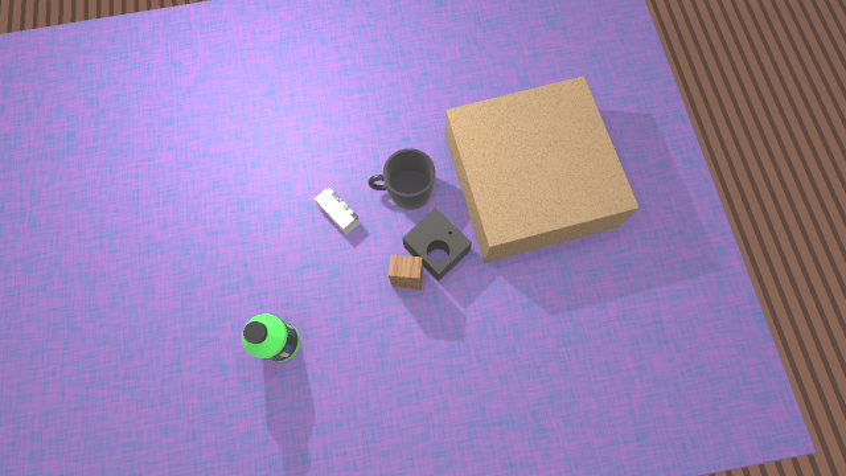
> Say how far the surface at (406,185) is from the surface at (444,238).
138 millimetres
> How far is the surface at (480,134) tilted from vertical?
90 degrees
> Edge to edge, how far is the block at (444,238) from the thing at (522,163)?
17 millimetres
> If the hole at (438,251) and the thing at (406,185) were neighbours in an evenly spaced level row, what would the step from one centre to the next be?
135 millimetres
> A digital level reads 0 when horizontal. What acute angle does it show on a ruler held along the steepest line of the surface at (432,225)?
0 degrees
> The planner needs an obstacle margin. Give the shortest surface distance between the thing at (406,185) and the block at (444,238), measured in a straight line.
26 millimetres
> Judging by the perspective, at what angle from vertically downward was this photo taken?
17 degrees
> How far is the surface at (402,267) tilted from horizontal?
0 degrees
